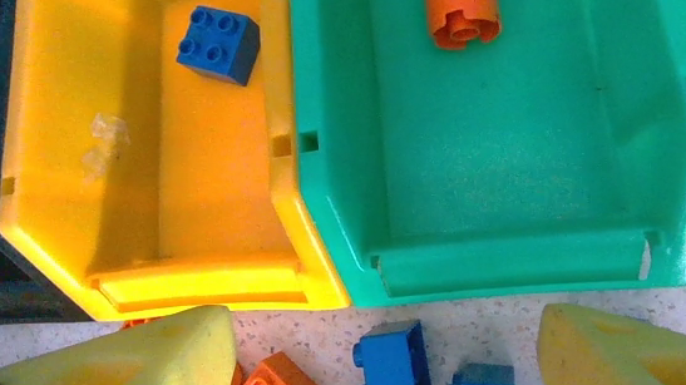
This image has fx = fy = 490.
Which one, the blue lego at 218,48 or the blue brick at 391,353, is not the rightmost of the two?
The blue lego
Viewing this photo on a small screen that starts at the top and scrolls down, which of the blue brick at 391,353 or the blue lego at 218,48 comes into view last?
The blue brick
Suppose the image is mirrored top-to-bottom; is the blue lego at 218,48 then positioned higher in it than the blue brick at 391,353?
No
Which side edge of the image is the green container at 547,158 not close to, left or right?
Left
In a horizontally flipped, selfie-style version of this photo, is the yellow container at 191,217 on the right or left?
Right
If I drag the blue brick at 391,353 straight toward the blue lego at 218,48, which way does it move in the image, right or left?
Left
